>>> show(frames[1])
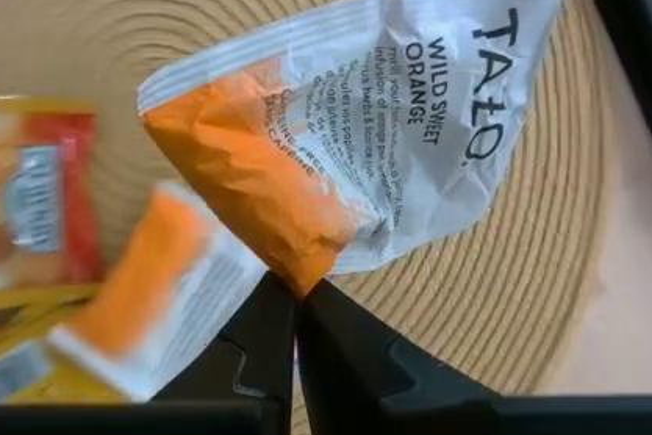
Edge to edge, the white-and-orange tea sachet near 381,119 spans 4.9 centimeters.
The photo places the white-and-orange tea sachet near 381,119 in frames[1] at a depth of 9.3 centimeters.
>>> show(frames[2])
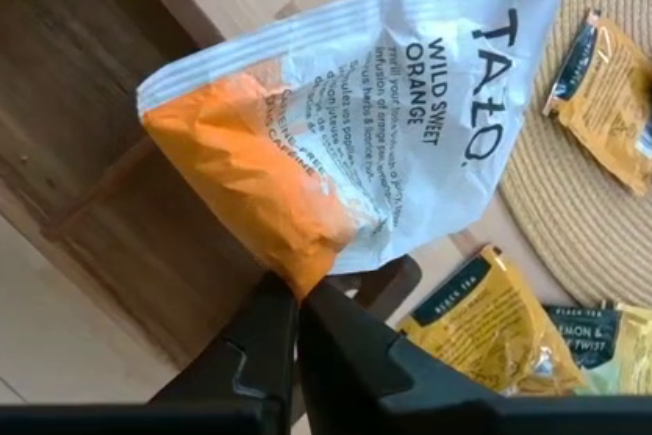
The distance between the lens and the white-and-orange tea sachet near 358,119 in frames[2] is 9.4 centimeters.
